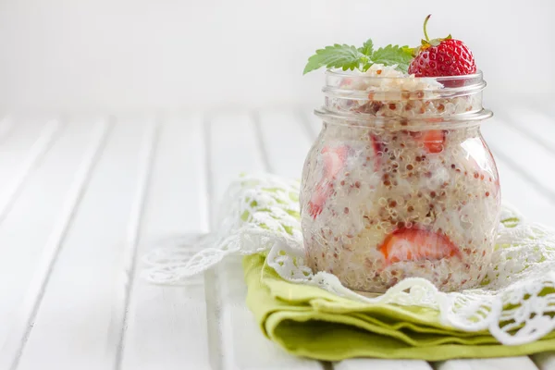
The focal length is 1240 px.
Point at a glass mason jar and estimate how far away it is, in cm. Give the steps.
Pixel: (400, 182)
Edges: (399, 280), (400, 79)
Size in the image = sqrt((400 - 399)^2 + (280 - 79)^2) = 201 px
True size: about 8.6 cm
Depth = focal length * true size / size in the image = 1240 * 8.6 / 201 = 53.1 cm
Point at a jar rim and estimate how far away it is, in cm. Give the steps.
Pixel: (395, 120)
Edges: (315, 115), (489, 117)
Size in the image = sqrt((489 - 315)^2 + (117 - 115)^2) = 174 px
True size: about 7.4 cm
Depth = focal length * true size / size in the image = 1240 * 7.4 / 174 = 52.7 cm
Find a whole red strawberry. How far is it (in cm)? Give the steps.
Pixel: (441, 57)
Edges: (414, 55), (474, 60)
Size in the image = sqrt((474 - 414)^2 + (60 - 55)^2) = 60 px
True size: about 2.5 cm
Depth = focal length * true size / size in the image = 1240 * 2.5 / 60 = 51.7 cm
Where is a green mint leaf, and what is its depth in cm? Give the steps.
Pixel: (335, 58)
Edges: (306, 64), (365, 55)
Size in the image = sqrt((365 - 306)^2 + (64 - 55)^2) = 60 px
True size: about 2.6 cm
Depth = focal length * true size / size in the image = 1240 * 2.6 / 60 = 53.7 cm
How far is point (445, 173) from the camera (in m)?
0.52
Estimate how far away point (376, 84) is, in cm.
52.5
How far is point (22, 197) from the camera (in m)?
0.77
